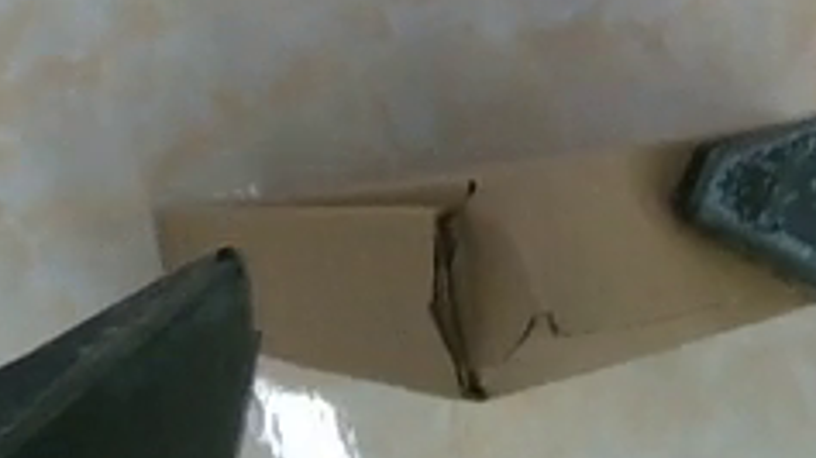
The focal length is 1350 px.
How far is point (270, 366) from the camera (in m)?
0.326
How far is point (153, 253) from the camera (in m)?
0.314
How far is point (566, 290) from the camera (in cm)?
21.0
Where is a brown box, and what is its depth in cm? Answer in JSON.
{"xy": [521, 273], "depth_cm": 20.7}
